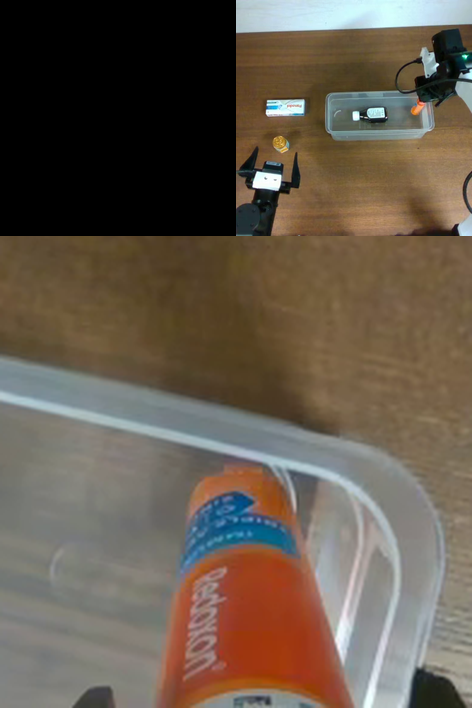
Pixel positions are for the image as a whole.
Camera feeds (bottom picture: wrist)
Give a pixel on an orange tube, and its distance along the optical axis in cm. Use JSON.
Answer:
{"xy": [230, 605], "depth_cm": 10.7}

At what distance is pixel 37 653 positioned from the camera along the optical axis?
0.804 feet

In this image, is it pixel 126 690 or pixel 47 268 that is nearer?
pixel 47 268

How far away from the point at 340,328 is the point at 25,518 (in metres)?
0.110

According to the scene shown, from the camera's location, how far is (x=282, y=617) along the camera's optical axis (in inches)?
4.08

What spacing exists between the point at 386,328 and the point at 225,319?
1.80 inches

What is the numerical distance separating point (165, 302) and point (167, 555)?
0.247 ft

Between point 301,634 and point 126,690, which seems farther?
point 126,690

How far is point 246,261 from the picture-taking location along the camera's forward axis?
0.220 m

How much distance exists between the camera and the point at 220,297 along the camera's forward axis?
0.728ft

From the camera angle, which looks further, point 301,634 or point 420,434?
point 420,434

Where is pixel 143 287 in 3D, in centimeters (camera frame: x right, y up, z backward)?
(-2.7, 5.3, -22.2)

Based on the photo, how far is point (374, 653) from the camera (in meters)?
0.137

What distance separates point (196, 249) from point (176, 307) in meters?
0.017

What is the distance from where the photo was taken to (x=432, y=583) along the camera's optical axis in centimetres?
13.1

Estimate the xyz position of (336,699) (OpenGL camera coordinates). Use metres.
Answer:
(0.011, -0.025, -0.088)

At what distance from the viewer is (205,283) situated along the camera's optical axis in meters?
0.221

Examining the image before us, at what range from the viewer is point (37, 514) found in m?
0.237
